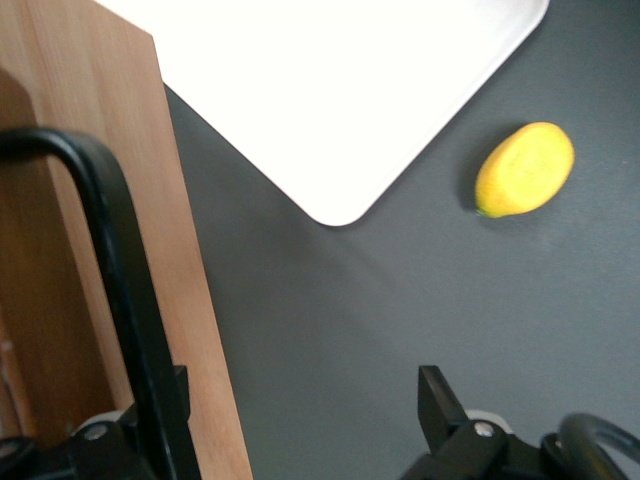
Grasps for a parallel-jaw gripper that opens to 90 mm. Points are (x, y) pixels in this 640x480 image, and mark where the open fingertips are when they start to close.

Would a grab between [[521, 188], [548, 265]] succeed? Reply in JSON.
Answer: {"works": false, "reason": "finger_hits_object"}

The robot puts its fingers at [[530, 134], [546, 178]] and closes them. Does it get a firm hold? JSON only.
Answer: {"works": false, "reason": "too_narrow"}

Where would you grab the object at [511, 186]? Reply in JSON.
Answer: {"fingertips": [[493, 129], [540, 209]]}

